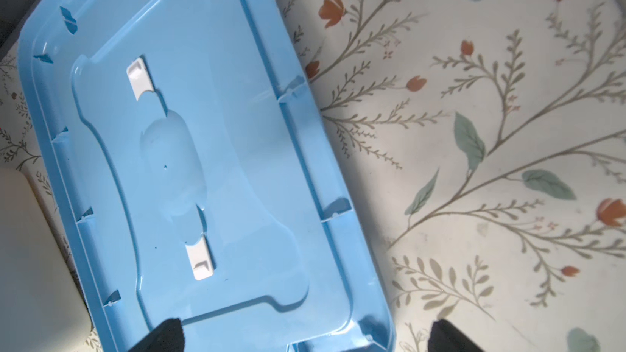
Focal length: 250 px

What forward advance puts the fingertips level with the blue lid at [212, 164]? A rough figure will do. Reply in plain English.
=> Ignoring sideways offset, the blue lid at [212, 164] is ahead of the fingertips along the tool axis by 109 millimetres.
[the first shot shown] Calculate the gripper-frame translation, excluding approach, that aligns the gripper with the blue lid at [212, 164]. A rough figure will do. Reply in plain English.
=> Lining the jaws up with the blue lid at [212, 164] requires a translation of 65 millimetres left and 20 millimetres up.
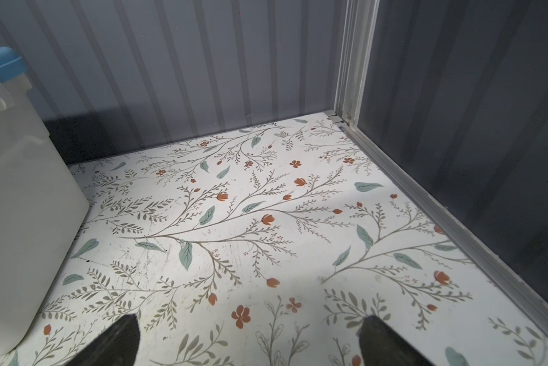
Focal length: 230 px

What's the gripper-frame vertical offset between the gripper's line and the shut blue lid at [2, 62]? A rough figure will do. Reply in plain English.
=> The TCP, moving up or down in the tool frame to center on the shut blue lid at [2, 62], needs to go 97 millimetres up.
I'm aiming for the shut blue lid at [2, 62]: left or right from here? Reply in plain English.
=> The lateral correction needed for the shut blue lid at [2, 62] is to the left.
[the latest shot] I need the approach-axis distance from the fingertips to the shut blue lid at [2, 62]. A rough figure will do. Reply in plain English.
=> Moving straight along its axis, the tool tip reaches the level of the shut blue lid at [2, 62] after 169 millimetres.
